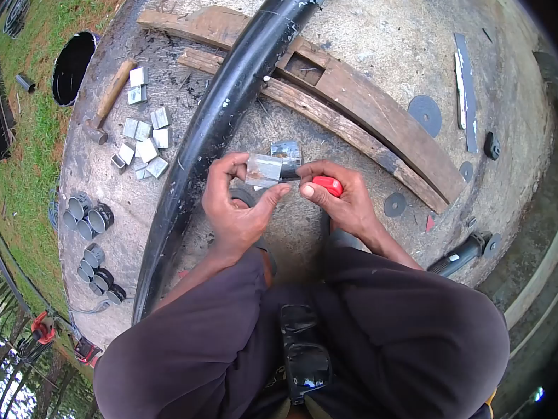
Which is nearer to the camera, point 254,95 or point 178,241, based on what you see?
point 254,95

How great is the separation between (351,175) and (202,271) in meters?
0.24

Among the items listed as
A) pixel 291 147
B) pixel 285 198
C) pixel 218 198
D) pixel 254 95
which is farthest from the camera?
pixel 285 198

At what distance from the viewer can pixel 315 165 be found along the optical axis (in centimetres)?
28.4

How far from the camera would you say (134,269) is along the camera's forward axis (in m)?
0.53

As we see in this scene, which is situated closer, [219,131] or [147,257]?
[219,131]

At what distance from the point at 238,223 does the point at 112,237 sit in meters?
0.48

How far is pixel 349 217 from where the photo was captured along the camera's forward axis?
262 millimetres

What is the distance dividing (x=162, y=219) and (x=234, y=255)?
0.16 meters

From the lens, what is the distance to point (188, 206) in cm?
33.3

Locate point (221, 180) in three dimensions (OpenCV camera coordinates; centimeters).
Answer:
(-6.3, -3.2, 23.3)

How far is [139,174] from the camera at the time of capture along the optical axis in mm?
398

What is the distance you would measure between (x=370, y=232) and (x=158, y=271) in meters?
0.40

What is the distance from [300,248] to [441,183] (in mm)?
355

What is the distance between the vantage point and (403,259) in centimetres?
28.1

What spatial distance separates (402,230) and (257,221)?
0.40 meters

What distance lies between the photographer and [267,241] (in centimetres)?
49.0

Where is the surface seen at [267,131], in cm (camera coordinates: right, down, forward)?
(-2.1, -14.8, 39.5)

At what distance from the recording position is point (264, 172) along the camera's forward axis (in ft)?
0.86

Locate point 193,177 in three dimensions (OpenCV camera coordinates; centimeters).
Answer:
(-12.6, -4.9, 30.5)

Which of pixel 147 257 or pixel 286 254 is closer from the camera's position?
pixel 147 257

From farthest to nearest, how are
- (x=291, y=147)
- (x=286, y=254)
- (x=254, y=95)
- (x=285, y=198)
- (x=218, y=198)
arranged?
(x=286, y=254) > (x=285, y=198) > (x=291, y=147) > (x=254, y=95) > (x=218, y=198)

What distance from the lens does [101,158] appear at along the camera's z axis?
1.269 ft
